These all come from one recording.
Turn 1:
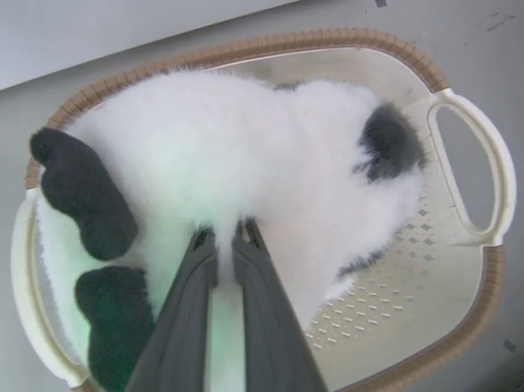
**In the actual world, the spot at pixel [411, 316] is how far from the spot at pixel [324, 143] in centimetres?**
17.5 centimetres.

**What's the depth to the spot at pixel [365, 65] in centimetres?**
22.7 centimetres.

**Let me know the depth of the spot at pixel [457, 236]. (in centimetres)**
23.5 centimetres.

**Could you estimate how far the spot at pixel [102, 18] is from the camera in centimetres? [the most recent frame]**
23.1 centimetres.

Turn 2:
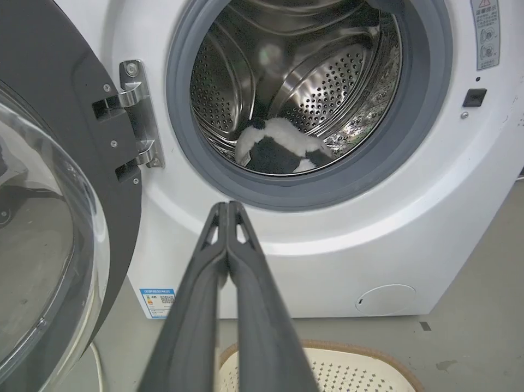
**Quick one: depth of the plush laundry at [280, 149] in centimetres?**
54.0 centimetres.

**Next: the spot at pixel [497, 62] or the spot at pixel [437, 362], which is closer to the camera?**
The spot at pixel [497, 62].

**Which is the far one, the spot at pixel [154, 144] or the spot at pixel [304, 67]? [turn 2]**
The spot at pixel [304, 67].

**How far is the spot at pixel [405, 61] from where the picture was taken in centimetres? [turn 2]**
37.2 centimetres.

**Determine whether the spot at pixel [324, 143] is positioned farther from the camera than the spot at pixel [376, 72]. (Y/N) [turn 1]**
N.

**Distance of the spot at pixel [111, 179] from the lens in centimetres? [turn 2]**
27.6 centimetres.

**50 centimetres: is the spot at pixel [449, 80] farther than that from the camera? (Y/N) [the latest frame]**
N.

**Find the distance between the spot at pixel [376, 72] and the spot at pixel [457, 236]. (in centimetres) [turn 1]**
14.9 centimetres.

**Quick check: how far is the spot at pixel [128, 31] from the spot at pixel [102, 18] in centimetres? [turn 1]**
3.1 centimetres.

